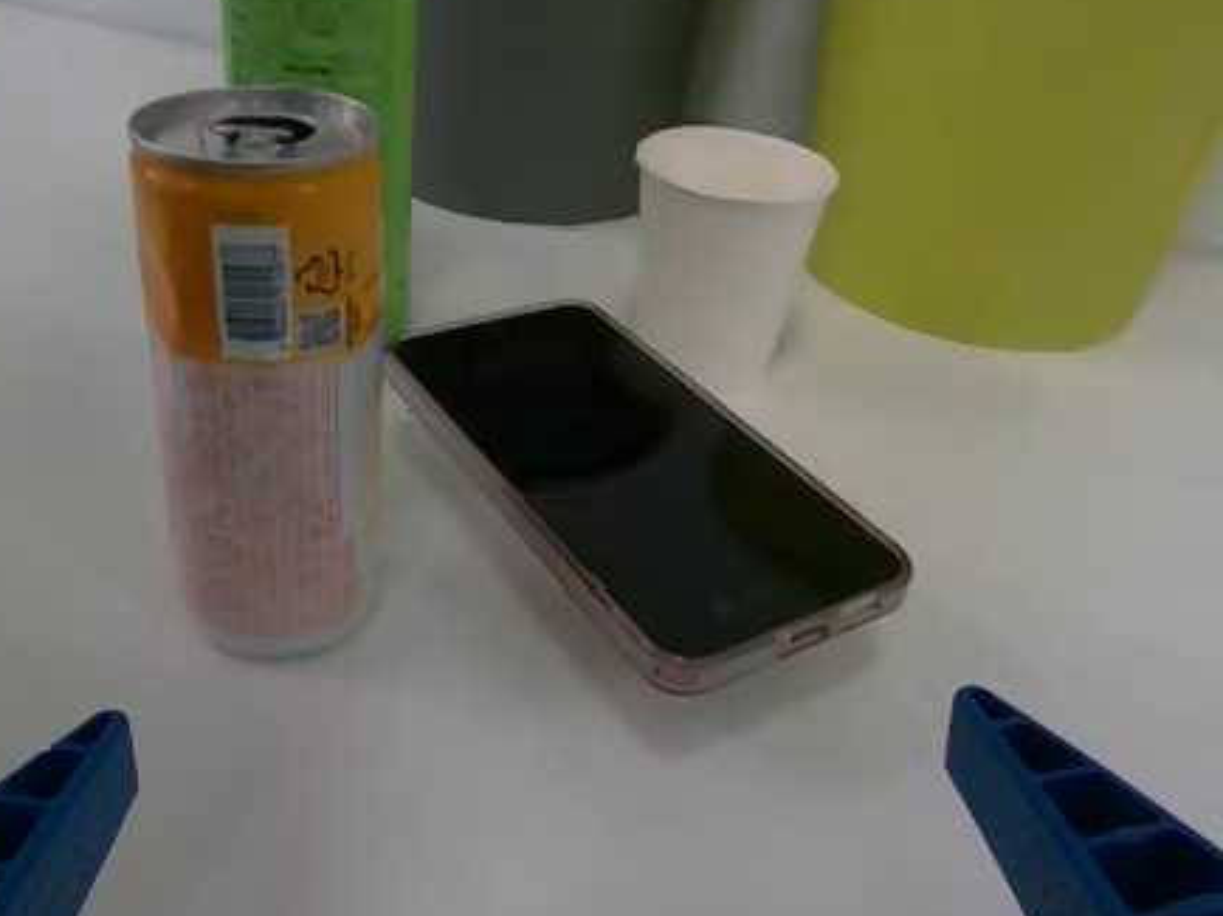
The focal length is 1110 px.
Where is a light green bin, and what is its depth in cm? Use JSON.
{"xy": [1024, 15], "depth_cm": 39.7}
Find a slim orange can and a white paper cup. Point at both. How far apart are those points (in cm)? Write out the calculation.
Slim orange can: pixel (257, 364), depth: about 23.3 cm
White paper cup: pixel (728, 252), depth: about 37.8 cm
Offset across the image: about 13.1 cm
Depth offset = 37.8 - 23.3 = 14.5 cm
Straight-line distance = sqrt(offset across the image^2 + depth offset^2) = sqrt(13.1^2 + 14.5^2) = 19.5 cm
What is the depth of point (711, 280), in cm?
38.7
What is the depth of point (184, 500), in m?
0.258
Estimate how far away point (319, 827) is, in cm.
24.3
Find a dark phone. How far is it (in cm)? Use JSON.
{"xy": [638, 480], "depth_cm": 29.8}
